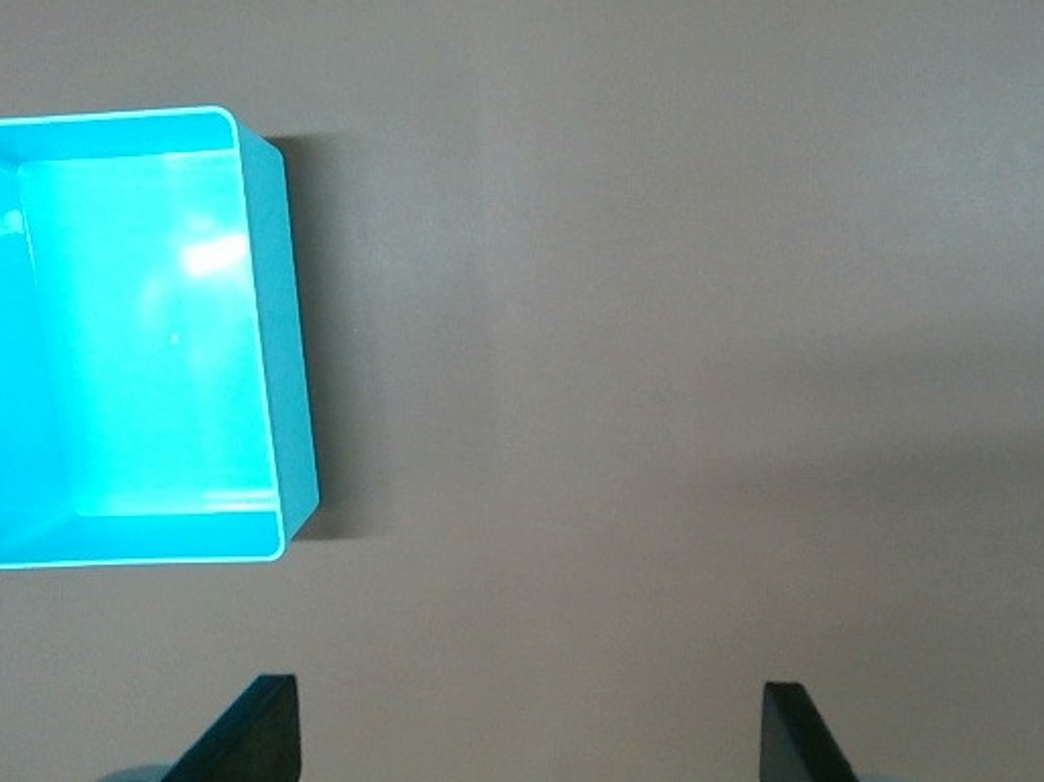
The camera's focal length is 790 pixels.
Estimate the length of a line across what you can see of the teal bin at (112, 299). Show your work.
Real span ≈ 32.9 cm
Edges: (105, 115), (131, 563)
Apparent span = sqrt((131 - 105)^2 + (563 - 115)^2) = 449 px
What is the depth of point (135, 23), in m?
0.61
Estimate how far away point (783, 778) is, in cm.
13.7
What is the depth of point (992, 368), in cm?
63.5
